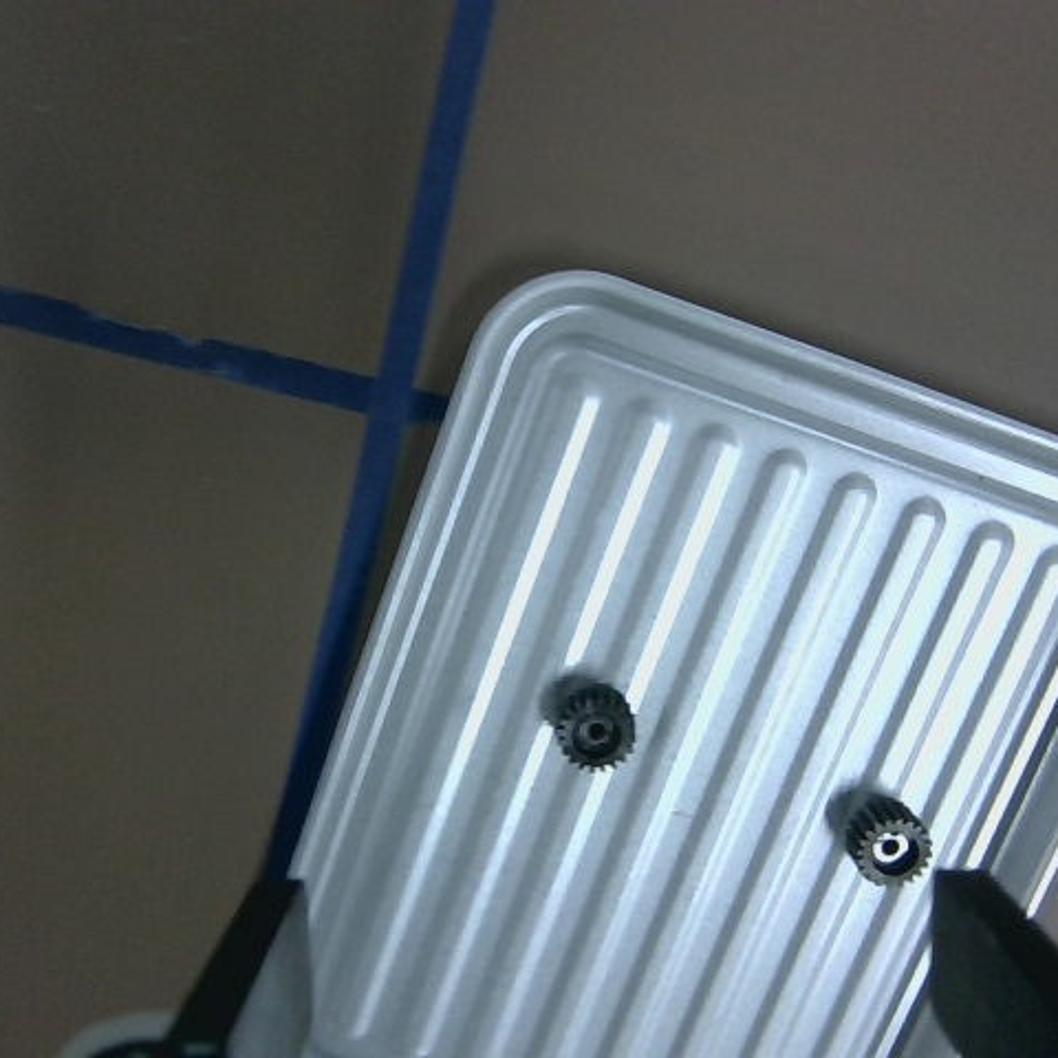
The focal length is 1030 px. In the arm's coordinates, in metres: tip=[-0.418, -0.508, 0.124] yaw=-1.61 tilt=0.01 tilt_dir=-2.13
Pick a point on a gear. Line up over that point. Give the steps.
Gear: at (594, 726)
Going straight down, the gripper lands at: (577, 683)
Offset right in the image ≈ 0.004 m
Offset up in the image ≈ -0.011 m
Image right, in the arm's axes = (cos(yaw), sin(yaw)) = (cos(-1.61), sin(-1.61)) = (-0.039, -0.999)
Image up, in the arm's axes = (-sin(yaw), cos(yaw)) = (0.999, -0.039)
Move = offset right × image right + offset up × image up = 0.004 × (-0.039, -0.999) + (-0.011) × (0.999, -0.039) = (-0.011, -0.004) m
Target = tip + move = (-0.418, -0.508) + (-0.011, -0.004) = (-0.429, -0.512) m
Distance to move = √((-0.011)² + (-0.004)²) = 0.012 m
Lined up before the move (within 0.02 m)? 0.012 < 0.02, so yes
